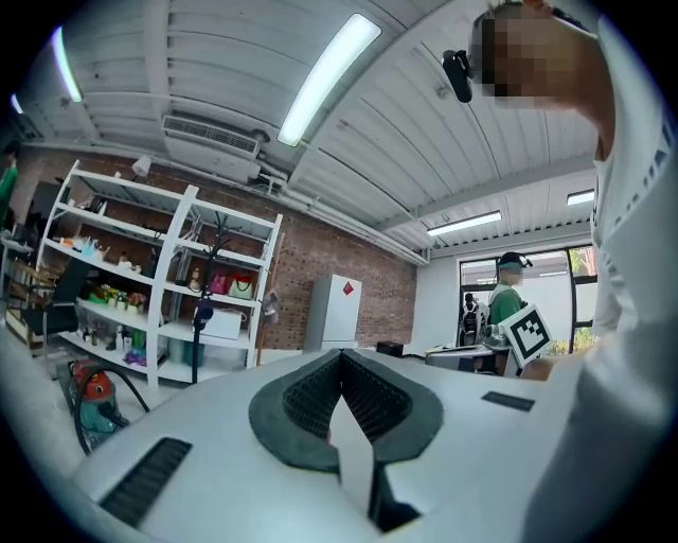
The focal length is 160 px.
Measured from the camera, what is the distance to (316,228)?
274.4cm

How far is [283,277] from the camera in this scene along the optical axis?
2342 mm

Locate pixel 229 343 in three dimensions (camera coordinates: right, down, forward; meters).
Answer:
(-1.090, 0.711, 1.296)

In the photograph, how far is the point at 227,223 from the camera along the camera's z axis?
1685 millimetres

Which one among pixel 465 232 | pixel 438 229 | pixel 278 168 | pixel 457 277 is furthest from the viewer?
pixel 457 277

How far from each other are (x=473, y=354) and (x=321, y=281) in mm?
2202

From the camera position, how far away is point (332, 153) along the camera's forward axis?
5.781 ft

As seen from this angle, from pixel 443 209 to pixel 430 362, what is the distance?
2656 millimetres

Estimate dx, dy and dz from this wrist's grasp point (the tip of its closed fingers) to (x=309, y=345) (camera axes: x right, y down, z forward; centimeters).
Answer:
(-45.4, 101.8, 203.1)

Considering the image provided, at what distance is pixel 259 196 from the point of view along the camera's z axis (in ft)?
7.253

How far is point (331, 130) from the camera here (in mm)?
1299

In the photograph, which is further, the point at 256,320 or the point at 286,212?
the point at 286,212

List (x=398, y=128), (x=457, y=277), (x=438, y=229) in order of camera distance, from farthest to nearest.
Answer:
(x=457, y=277), (x=438, y=229), (x=398, y=128)

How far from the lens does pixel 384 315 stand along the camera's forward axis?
3492 millimetres

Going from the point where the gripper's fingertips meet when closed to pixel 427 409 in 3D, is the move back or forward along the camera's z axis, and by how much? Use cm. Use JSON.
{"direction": "back", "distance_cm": 6.4}

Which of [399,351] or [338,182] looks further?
[399,351]

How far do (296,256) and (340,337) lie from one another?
1.410m

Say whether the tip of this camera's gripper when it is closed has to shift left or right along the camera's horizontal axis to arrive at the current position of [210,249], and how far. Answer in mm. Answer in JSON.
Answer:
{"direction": "left", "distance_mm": 1127}

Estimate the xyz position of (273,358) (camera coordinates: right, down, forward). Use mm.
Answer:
(-999, 1320, 2099)

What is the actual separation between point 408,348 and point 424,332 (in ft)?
2.021

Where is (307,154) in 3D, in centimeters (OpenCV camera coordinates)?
(-39.1, -136.6, 161.8)

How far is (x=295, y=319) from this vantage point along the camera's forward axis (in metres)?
2.371

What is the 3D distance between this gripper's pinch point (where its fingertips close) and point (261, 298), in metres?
1.637

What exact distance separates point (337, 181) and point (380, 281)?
2255 mm

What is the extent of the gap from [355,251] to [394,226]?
922mm

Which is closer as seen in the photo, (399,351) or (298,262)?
(298,262)

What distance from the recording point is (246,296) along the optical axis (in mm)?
1466
